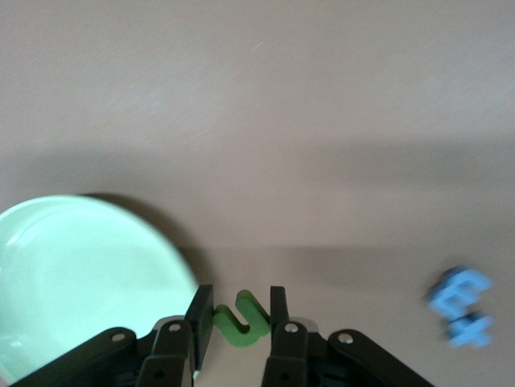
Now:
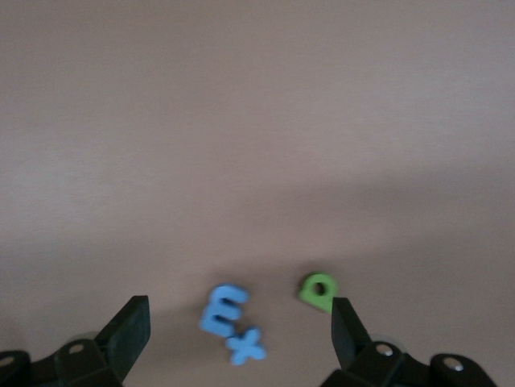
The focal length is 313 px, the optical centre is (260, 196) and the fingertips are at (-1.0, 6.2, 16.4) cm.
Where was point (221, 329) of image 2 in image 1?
[454, 311]
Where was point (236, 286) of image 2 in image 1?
[482, 272]
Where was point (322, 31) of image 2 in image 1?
out of view
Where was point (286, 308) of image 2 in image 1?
out of view
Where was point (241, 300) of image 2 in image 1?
[484, 286]
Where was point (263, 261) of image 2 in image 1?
out of view
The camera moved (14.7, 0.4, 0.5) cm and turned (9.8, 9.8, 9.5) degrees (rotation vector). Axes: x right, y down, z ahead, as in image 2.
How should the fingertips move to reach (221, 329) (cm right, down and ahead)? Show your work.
Same point in image 1: (454, 311)
Lens distortion: small
Corrected for the turn = (454, 311) rotated by (-9.8, -9.8, -9.5) degrees = (416, 332)
Shift in x = 416 − 221 = 195 px
Pixels from centre = 416 − 260 = 156 px
Depth = (focal length × move right − pixels from centre × move ahead) / shift = (313 × 14.7 − 156 × 0.5) / 195 = (4601.1 − 78) / 195 = 4523.1 / 195 = 23.2 cm
Right of the camera = (x − centre x) × depth / focal length = (221 − 260) × 23.2 / 313 = -2.9 cm
Down from the camera = (y − centre y) × depth / focal length = (329 − 196) × 23.2 / 313 = 9.9 cm
From the fingertips = (right, down, depth) − fingertips = (-2.9, 9.9, 23.2) − (-1.0, 6.2, 16.4) = (-1.9, 3.7, 6.8) cm
Between the fingers? no
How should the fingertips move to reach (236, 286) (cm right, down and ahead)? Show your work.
Same point in image 1: (482, 272)
Lens distortion: small
Corrected for the turn = (482, 272) rotated by (-9.8, -9.8, -9.5) degrees = (430, 288)
Shift in x = 430 − 236 = 194 px
Pixels from centre = 430 − 260 = 170 px
Depth = (focal length × move right − pixels from centre × move ahead) / shift = (313 × 14.7 − 170 × 0.5) / 194 = (4601.1 − 85) / 194 = 4516.1 / 194 = 23.3 cm
Right of the camera = (x − centre x) × depth / focal length = (236 − 260) × 23.3 / 313 = -1.8 cm
Down from the camera = (y − centre y) × depth / focal length = (286 − 196) × 23.3 / 313 = 6.7 cm
From the fingertips = (right, down, depth) − fingertips = (-1.8, 6.7, 23.3) − (-1.0, 6.2, 16.4) = (-0.8, 0.5, 6.9) cm
Between the fingers? no
